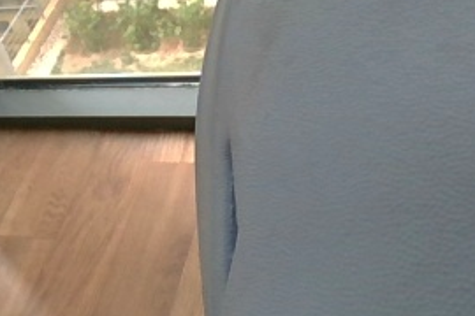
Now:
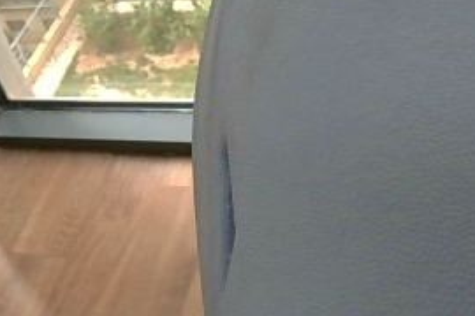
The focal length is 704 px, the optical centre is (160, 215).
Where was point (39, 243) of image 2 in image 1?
[24, 224]
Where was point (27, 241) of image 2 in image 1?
[11, 223]
